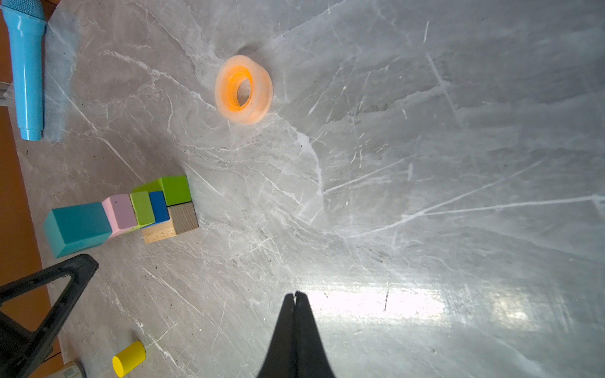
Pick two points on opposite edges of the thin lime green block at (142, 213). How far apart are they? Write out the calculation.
Real size: about 3.1 cm
Endpoints: (139, 192), (144, 227)
Size in pixels = sqrt((144 - 139)^2 + (227 - 192)^2) = 35 px
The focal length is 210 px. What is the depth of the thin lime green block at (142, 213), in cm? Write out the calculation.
Depth = focal length * real size / size in pixels = 210 * 3.1 / 35 = 18.6 cm
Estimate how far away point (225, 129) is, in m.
0.216
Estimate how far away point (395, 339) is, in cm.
16.2
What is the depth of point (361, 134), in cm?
15.8
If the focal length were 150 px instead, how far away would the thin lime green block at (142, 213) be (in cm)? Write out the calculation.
Depth = focal length * real size / size in pixels = 150 * 3.1 / 35 = 13.3 cm
